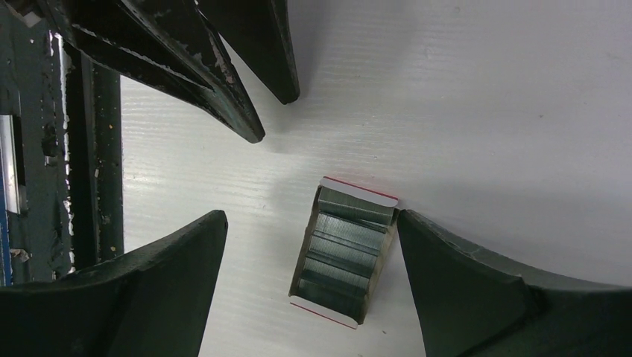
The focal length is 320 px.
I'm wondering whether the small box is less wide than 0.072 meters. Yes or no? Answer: Yes.
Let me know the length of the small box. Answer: Roughly 0.073 meters at its longest.
